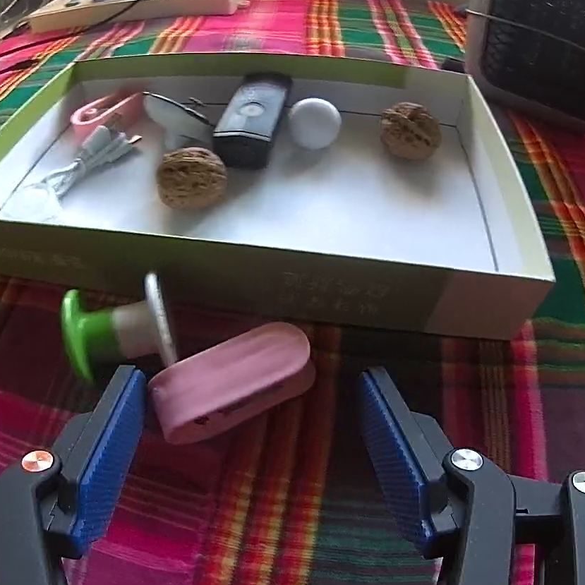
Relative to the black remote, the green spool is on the left in the image.
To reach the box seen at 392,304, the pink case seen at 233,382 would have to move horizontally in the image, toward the right.
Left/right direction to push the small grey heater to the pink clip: left.
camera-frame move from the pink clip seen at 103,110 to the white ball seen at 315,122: 11.6 centimetres right, 2.1 centimetres down and 3.2 centimetres back
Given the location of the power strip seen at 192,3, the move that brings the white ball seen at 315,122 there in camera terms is 8.7 centimetres left, 19.2 centimetres up and 17.7 centimetres forward.
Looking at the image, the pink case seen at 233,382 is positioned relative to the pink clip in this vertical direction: down.
